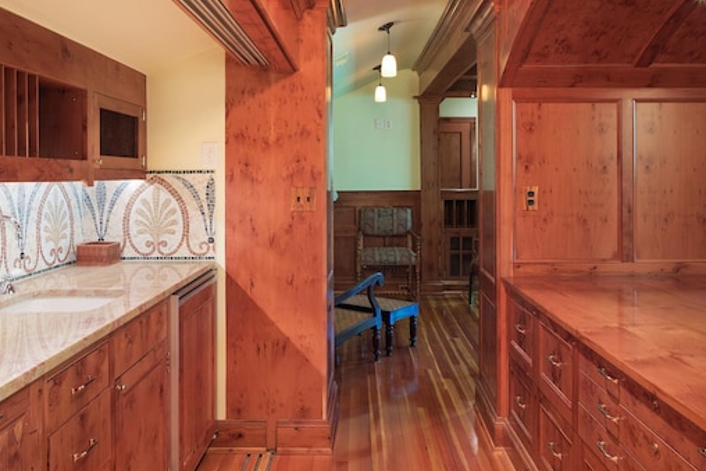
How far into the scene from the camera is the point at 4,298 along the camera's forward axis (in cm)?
221

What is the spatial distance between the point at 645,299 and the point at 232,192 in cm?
196

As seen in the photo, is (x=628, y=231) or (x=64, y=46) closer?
(x=64, y=46)

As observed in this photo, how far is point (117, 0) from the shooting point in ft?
7.39

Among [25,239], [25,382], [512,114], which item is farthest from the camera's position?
[512,114]

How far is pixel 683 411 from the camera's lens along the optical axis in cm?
120

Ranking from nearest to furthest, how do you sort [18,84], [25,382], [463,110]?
[25,382] < [18,84] < [463,110]

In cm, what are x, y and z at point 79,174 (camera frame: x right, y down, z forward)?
(-104, -23, 236)

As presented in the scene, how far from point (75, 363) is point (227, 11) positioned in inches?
46.5

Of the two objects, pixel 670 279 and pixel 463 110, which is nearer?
pixel 670 279

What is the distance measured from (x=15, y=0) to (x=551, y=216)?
240 centimetres

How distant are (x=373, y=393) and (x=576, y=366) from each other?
83.5 inches

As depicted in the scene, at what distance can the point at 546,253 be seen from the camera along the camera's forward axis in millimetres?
3031

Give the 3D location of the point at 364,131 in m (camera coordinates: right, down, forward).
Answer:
(0.15, -1.32, 7.75)

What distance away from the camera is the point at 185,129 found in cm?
309

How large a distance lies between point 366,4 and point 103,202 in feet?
6.53

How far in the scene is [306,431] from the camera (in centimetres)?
304

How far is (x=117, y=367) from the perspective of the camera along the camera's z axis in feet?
6.17

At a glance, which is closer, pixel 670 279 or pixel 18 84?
pixel 18 84

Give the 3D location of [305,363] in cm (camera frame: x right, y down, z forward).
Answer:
(-24, 65, 307)

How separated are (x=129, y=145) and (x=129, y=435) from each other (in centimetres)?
149

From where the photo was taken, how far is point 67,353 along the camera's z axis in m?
1.50

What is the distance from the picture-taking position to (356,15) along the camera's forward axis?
13.2ft
